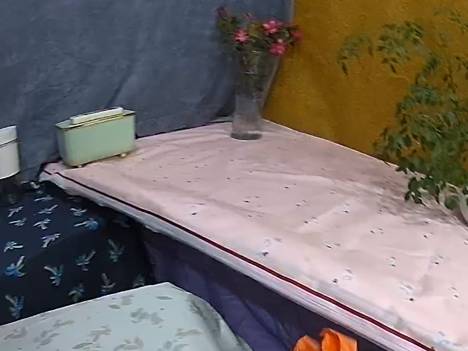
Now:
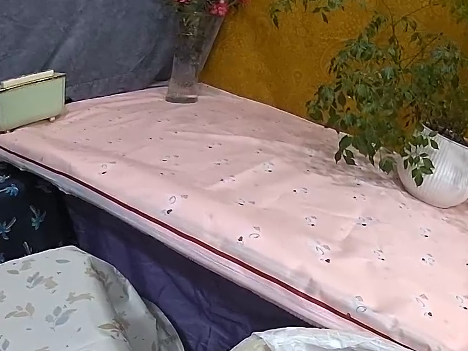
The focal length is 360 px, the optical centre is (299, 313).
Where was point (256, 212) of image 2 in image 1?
[344, 255]
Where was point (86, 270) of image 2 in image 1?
[190, 307]
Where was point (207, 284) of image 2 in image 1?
[288, 317]
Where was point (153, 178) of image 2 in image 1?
[244, 221]
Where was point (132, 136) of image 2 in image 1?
[210, 176]
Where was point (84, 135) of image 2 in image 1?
[161, 173]
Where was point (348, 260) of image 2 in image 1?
[428, 299]
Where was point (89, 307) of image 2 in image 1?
[199, 342]
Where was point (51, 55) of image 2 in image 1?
[115, 91]
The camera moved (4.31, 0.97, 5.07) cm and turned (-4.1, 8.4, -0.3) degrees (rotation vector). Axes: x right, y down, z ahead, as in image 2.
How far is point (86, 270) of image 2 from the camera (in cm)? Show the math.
Match in image 1: (190, 307)
Lens distortion: too large to triangulate
Estimated depth ≈ 35.0 cm
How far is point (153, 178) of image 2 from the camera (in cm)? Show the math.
Match in image 1: (244, 221)
Lens distortion: too large to triangulate
Estimated depth ≈ 42.7 cm
